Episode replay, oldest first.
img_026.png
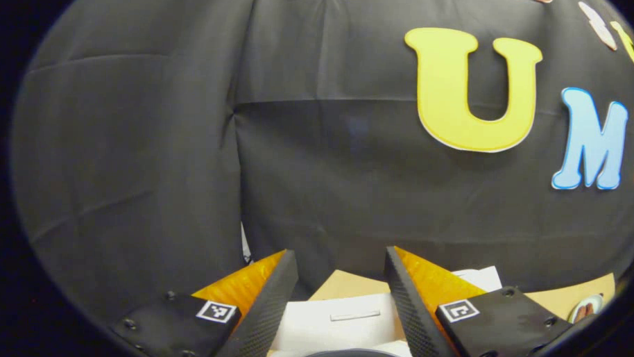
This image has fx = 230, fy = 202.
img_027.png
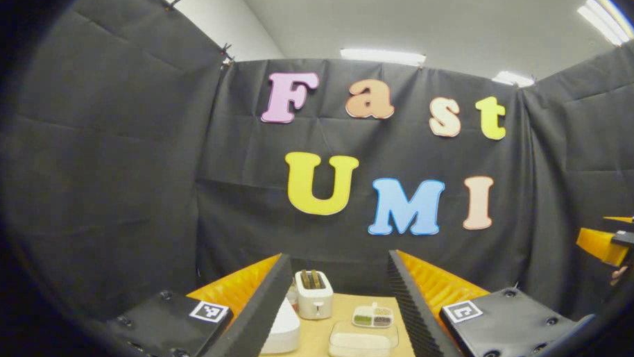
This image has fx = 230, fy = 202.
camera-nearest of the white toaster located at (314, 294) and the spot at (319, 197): the white toaster located at (314, 294)
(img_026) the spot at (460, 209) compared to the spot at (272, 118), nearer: the spot at (460, 209)
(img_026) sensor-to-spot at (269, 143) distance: 68 centimetres
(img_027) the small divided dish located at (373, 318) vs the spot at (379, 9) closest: the small divided dish located at (373, 318)
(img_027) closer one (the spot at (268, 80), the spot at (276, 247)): the spot at (276, 247)
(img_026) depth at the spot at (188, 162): 59 centimetres
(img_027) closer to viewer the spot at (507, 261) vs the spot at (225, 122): the spot at (507, 261)
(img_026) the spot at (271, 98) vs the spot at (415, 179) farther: the spot at (271, 98)
